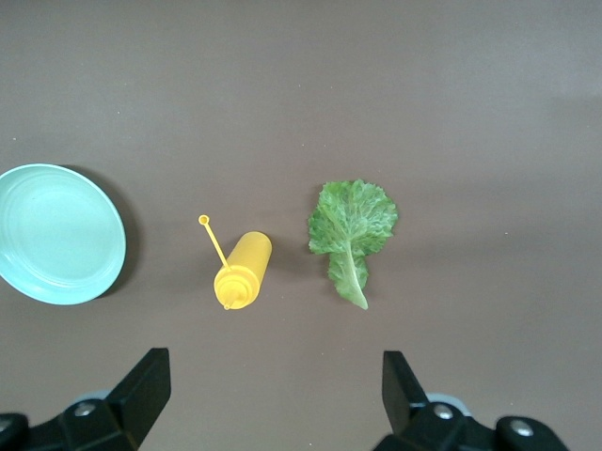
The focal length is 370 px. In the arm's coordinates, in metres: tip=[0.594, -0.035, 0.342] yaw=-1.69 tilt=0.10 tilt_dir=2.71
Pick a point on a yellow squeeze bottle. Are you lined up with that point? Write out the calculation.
Yellow squeeze bottle: at (237, 284)
Spot straight below the gripper: (300, 217)
Offset right in the image ≈ -0.059 m
Offset up in the image ≈ -0.039 m
Image right, in the arm's axes = (cos(yaw), sin(yaw)) = (cos(-1.69), sin(-1.69)) = (-0.119, -0.993)
Image up, in the arm's axes = (-sin(yaw), cos(yaw)) = (0.993, -0.119)
Move = offset right × image right + offset up × image up = -0.059 × (-0.119, -0.993) + (-0.039) × (0.993, -0.119) = (-0.032, 0.063) m
Target = tip + move = (0.594, -0.035) + (-0.032, 0.063) = (0.562, 0.028) m
Distance to move = √((-0.032)² + 0.063²) = 0.071 m
Lined up (within 0.02 m)? 0.071 ≥ 0.02, so no
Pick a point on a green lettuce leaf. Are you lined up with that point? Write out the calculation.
Green lettuce leaf: at (352, 221)
Spot straight below the gripper: (300, 217)
Offset right in the image ≈ 0.069 m
Offset up in the image ≈ -0.003 m
Image right, in the arm's axes = (cos(yaw), sin(yaw)) = (cos(-1.69), sin(-1.69)) = (-0.119, -0.993)
Image up, in the arm's axes = (-sin(yaw), cos(yaw)) = (0.993, -0.119)
Move = offset right × image right + offset up × image up = 0.069 × (-0.119, -0.993) + (-0.003) × (0.993, -0.119) = (-0.011, -0.068) m
Target = tip + move = (0.594, -0.035) + (-0.011, -0.068) = (0.583, -0.103) m
Distance to move = √((-0.011)² + (-0.068)²) = 0.069 m
Lined up (within 0.02 m)? 0.069 ≥ 0.02, so no
